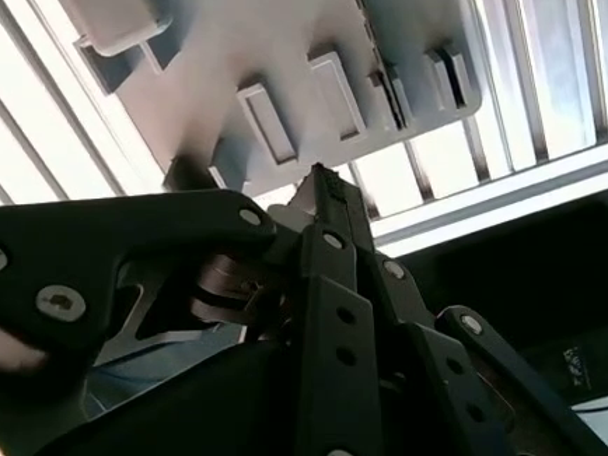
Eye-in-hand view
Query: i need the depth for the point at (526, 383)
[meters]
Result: 0.110 m
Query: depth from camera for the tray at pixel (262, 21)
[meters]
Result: 0.323 m
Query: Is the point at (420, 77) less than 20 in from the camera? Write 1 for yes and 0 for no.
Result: 1
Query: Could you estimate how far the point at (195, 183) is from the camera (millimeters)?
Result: 377 mm
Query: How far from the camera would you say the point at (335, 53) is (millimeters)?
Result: 322 mm
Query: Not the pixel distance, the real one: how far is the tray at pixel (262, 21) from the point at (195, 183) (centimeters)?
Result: 11.6 cm
